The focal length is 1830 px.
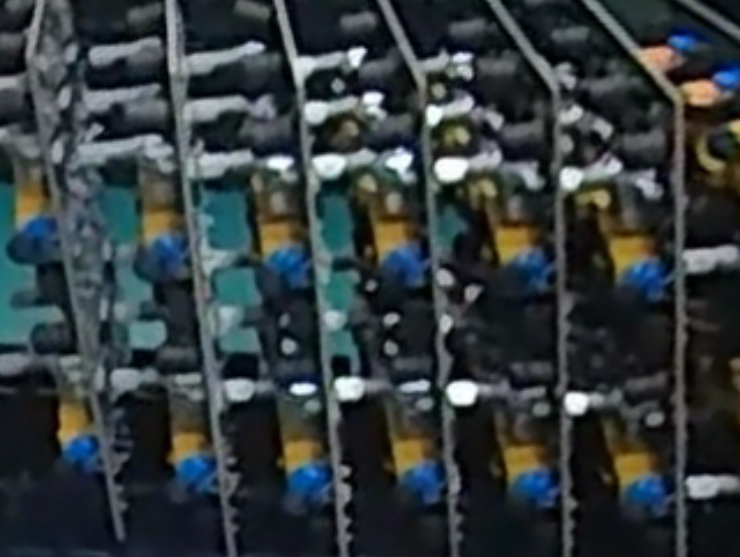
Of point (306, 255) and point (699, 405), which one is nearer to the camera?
point (306, 255)

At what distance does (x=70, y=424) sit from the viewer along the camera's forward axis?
0.496m

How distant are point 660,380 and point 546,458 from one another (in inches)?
1.51

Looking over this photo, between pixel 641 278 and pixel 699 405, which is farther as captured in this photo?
pixel 699 405

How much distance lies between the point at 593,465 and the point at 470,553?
49 mm

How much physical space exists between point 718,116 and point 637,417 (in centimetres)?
8.3

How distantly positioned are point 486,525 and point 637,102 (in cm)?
11.9

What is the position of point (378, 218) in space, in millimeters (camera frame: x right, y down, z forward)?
(2, -16, 481)

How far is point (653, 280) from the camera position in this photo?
47.2 cm

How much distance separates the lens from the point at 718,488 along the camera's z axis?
493mm

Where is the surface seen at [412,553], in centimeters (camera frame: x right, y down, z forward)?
(1.2, 7.4, 48.8)

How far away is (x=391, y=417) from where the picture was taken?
0.498 m

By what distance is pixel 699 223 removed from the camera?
1.692 ft

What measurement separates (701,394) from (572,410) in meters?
0.048

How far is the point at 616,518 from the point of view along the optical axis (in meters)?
0.504

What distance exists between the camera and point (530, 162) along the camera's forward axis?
1.523 feet

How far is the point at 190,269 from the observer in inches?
18.16

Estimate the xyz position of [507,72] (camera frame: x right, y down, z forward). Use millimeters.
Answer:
(36, -54, 489)

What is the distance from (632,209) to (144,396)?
0.141 m

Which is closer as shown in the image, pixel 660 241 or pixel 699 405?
pixel 660 241

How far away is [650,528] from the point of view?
50.1 cm
